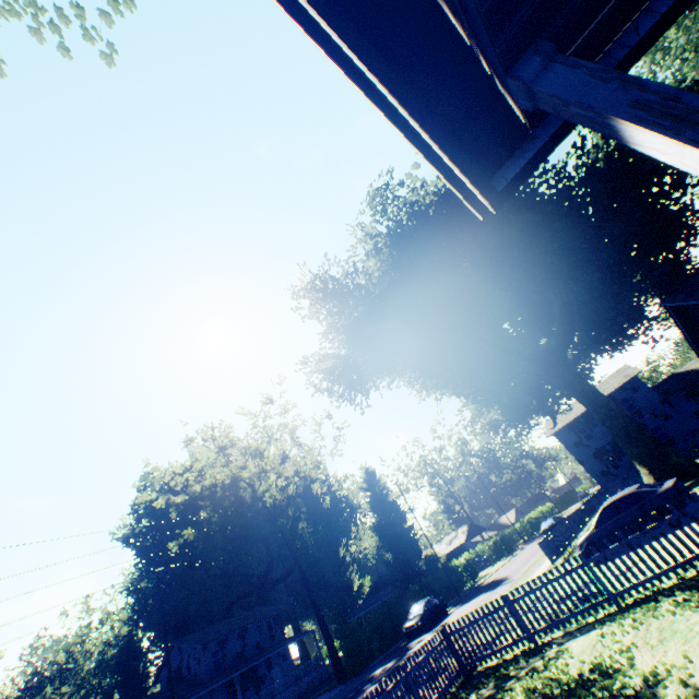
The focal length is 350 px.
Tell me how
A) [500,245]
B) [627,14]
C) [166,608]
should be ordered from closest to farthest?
1. [627,14]
2. [500,245]
3. [166,608]

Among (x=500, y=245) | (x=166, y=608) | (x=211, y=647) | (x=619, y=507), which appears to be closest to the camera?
(x=619, y=507)

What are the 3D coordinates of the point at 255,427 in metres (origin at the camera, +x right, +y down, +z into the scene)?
(-8.06, 6.66, 29.83)

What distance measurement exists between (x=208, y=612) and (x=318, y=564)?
63.2 feet

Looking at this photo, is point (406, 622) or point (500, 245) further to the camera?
point (406, 622)

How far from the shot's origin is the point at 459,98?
2.32 metres

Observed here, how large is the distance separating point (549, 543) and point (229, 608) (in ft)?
180

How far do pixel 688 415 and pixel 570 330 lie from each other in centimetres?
2142

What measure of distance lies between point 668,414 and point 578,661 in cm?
3758

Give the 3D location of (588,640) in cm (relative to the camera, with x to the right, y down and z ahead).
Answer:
(541, 660, 793)

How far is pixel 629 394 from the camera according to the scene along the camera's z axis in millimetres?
36156

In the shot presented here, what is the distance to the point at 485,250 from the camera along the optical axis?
20047 mm

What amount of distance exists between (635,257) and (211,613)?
2683 inches

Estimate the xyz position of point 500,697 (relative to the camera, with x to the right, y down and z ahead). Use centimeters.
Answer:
(338, 777, 781)

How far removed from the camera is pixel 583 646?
7793 mm

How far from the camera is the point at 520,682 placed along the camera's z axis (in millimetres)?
7758

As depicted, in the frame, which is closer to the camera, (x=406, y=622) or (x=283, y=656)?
(x=406, y=622)

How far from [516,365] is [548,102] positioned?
30.2m

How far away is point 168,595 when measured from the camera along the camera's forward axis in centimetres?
5534

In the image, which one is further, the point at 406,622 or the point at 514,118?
the point at 406,622

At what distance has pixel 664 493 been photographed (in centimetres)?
1282

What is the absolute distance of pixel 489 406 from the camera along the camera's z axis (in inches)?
1149

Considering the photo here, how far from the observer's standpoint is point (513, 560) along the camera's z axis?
1463 inches
